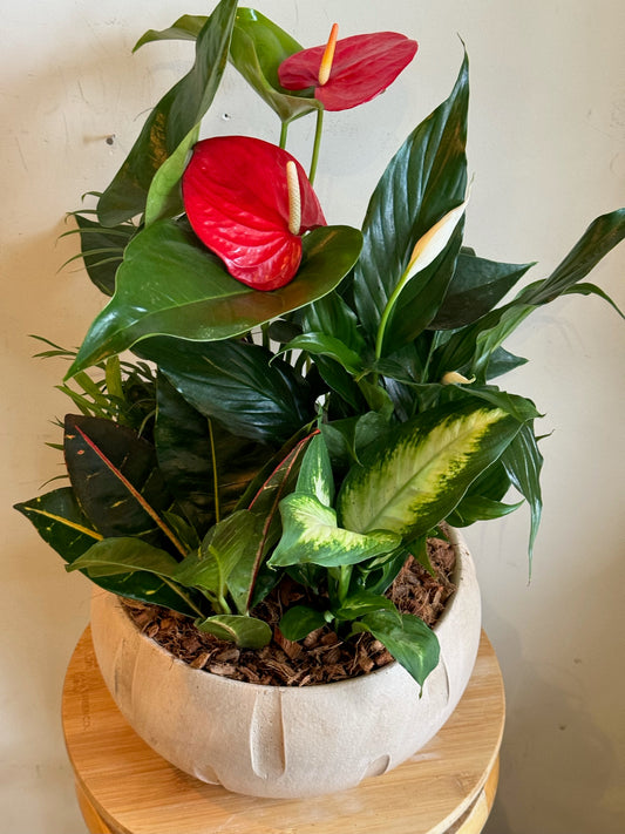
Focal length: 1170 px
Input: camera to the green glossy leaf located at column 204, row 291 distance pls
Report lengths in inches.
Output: About 30.4 in.
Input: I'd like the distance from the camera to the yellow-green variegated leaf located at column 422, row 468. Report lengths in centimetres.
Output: Maybe 84.2 cm.
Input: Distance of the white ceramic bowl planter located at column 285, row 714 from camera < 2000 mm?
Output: Yes
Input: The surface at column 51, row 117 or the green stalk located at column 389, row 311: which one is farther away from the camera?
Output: The surface at column 51, row 117 lies farther out.
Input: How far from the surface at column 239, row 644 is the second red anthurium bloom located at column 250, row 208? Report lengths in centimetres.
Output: My estimate is 36.0 cm.
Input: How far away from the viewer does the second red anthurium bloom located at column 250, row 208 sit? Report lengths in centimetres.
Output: 82.6 cm, roughly.
